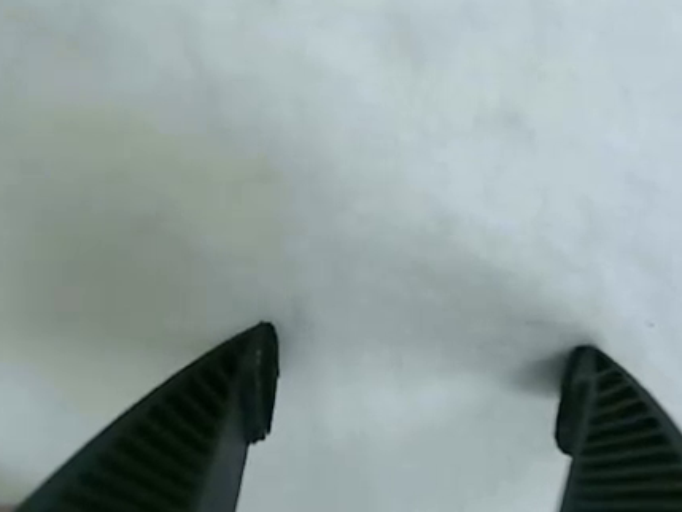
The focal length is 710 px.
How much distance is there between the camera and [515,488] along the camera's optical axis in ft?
0.47

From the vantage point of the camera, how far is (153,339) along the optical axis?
13.3cm

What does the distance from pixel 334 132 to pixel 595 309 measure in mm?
54

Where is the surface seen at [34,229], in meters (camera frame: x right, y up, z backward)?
(-0.054, 0.005, -0.125)

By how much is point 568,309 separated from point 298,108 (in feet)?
0.19

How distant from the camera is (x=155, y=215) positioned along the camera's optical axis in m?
0.12

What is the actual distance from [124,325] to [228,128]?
0.146 feet

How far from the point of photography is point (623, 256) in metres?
0.12

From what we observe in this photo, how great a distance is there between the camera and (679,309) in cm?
12.2

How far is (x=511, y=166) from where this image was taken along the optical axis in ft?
0.37

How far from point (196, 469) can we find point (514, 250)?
0.06 m

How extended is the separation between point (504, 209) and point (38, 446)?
4.15 inches

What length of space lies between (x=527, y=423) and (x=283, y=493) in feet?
0.17

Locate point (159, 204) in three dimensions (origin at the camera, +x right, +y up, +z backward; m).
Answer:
(-0.031, 0.009, -0.121)

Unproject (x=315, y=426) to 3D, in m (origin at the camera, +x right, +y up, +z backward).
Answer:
(-0.005, -0.033, -0.140)

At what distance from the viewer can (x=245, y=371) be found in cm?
11.1

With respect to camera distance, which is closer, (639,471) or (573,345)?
(639,471)

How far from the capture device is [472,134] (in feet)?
0.36

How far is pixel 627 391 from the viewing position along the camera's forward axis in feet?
0.35

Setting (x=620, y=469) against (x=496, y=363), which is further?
(x=496, y=363)
